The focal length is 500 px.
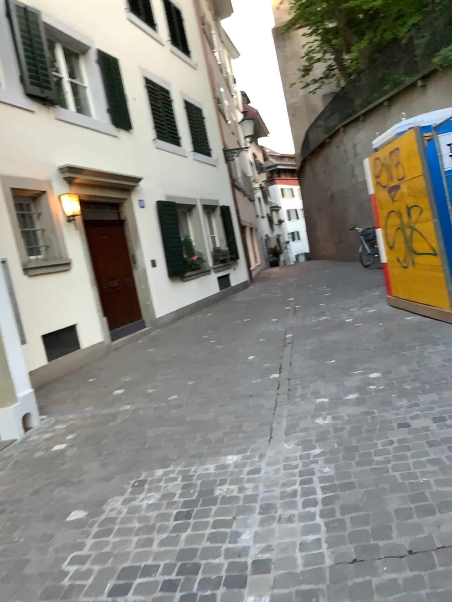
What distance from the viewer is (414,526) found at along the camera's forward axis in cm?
213

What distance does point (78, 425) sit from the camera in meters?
4.40

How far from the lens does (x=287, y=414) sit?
382cm

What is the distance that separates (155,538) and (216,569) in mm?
436

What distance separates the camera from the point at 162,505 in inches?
109

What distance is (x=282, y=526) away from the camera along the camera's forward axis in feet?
7.75

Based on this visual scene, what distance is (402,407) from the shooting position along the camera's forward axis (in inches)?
134

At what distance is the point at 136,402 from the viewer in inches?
190

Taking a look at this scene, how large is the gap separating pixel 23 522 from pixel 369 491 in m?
1.93

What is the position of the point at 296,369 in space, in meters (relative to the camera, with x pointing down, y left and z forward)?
(0.74, -0.71, 4.99)

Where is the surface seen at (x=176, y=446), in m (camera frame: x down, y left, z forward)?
(1.08, 0.34, 3.58)

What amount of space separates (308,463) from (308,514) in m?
0.53

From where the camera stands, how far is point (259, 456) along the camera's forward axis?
10.4 ft

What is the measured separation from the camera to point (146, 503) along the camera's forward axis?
2.84 metres

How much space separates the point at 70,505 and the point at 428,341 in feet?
11.7

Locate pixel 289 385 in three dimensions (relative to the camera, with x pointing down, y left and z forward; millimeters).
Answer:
(818, -580, 4516)
